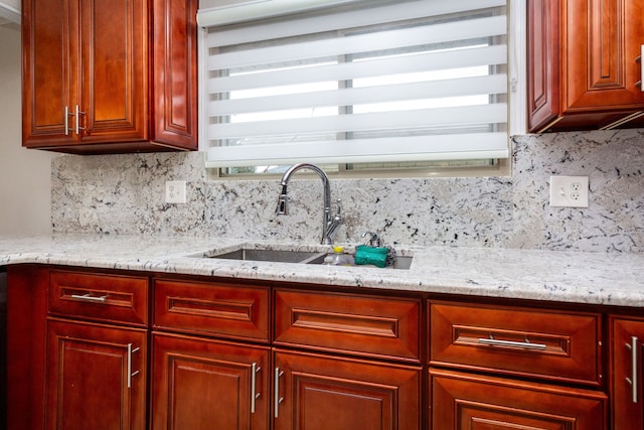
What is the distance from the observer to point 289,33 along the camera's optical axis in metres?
1.74

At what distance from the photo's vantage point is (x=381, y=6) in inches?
63.4

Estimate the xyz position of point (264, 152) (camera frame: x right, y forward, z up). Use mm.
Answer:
(-280, 1776, 302)

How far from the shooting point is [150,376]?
1160 millimetres

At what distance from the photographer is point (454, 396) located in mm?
887

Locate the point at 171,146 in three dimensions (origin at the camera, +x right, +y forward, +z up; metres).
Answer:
(-0.71, 1.73, 0.32)

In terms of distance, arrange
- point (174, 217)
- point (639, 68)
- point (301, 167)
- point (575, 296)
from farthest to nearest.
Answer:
point (174, 217) → point (301, 167) → point (639, 68) → point (575, 296)

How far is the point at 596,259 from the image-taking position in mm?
1205

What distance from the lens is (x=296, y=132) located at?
1.73 m

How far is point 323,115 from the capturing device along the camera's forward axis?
1717 mm

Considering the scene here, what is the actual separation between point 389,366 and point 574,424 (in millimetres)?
412

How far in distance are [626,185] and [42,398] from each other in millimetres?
2219

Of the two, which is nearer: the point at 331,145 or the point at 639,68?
the point at 639,68

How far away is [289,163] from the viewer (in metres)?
1.76

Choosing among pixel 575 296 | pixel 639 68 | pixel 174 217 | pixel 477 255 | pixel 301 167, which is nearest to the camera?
pixel 575 296

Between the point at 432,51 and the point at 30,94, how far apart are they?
1.87 meters

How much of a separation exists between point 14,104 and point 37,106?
715 mm

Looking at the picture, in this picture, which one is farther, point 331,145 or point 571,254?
point 331,145

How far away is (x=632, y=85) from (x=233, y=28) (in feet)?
5.34

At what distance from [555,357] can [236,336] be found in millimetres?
814

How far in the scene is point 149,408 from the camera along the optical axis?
1162mm

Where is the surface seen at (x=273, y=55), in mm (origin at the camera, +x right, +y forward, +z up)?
(-234, 1763, 763)

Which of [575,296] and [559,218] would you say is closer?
[575,296]
